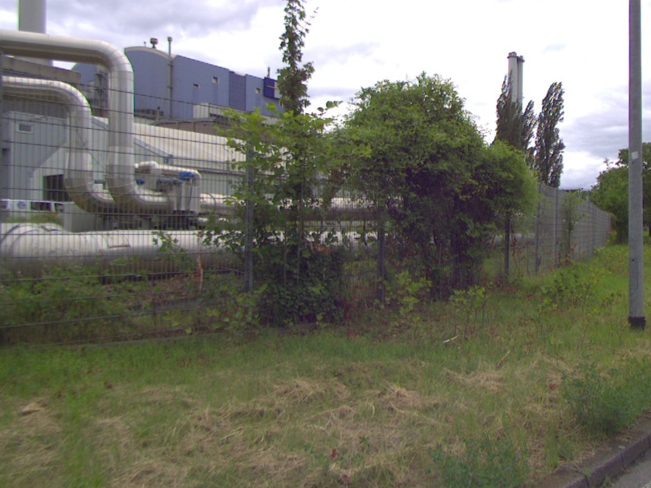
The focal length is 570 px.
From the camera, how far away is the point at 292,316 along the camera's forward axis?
24.0 ft

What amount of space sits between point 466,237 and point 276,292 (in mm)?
5100

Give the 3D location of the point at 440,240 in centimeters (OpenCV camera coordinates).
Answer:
(208, -6, 1014)

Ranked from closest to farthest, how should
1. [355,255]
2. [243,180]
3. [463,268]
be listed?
[243,180]
[355,255]
[463,268]

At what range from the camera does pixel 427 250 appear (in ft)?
32.5

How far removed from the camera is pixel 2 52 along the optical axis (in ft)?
17.0

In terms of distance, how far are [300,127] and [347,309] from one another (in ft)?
9.33

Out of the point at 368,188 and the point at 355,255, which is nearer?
the point at 355,255

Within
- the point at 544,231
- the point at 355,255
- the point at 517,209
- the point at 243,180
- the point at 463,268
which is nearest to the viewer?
the point at 243,180

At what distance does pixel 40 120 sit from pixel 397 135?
483cm

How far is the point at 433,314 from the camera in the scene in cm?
832

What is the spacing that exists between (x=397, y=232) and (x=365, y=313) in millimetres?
1417

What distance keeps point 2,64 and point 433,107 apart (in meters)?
5.99

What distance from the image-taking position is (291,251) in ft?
24.5

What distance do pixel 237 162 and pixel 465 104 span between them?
534 cm

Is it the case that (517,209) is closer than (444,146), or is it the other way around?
(444,146)

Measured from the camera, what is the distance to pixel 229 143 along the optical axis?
642 centimetres

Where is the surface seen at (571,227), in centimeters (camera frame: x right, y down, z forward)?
(844, -54, 1864)

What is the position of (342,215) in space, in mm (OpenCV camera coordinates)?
(262, -397, 8230)

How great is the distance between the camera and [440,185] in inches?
351

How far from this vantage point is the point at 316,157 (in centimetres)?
678

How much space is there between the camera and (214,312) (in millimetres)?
6818
